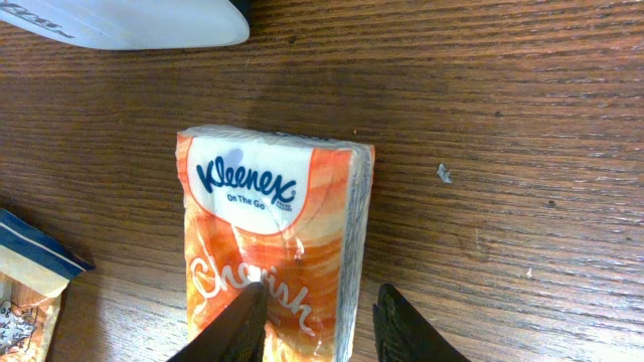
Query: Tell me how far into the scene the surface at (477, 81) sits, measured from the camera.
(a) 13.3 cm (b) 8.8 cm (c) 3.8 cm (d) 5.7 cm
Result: b
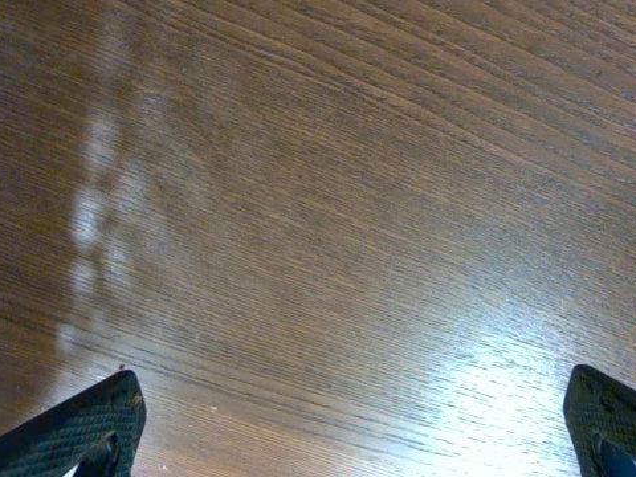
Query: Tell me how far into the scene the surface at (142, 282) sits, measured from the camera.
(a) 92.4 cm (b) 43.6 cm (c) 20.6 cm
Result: c
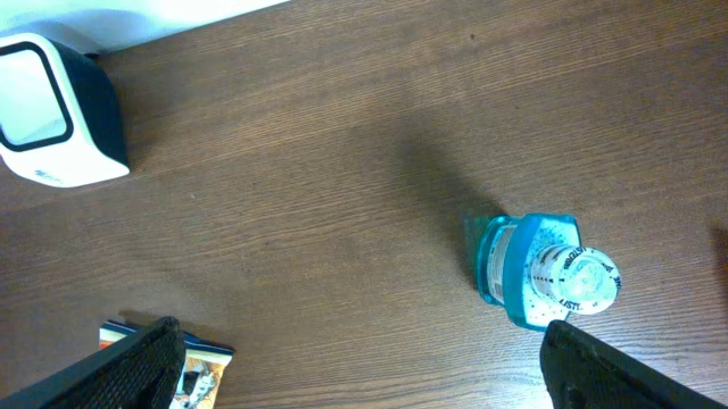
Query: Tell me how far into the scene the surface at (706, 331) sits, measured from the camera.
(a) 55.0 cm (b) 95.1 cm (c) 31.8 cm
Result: c
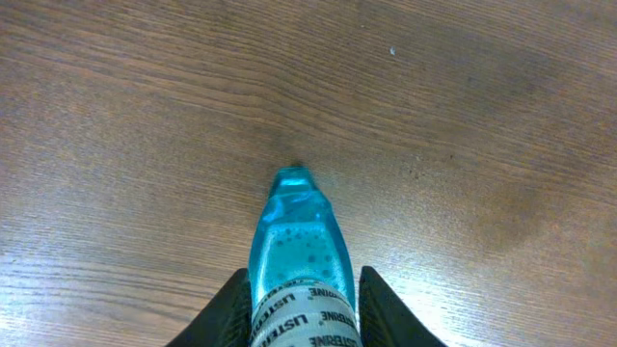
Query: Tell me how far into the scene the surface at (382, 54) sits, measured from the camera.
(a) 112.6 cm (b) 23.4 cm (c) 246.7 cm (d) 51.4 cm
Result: b
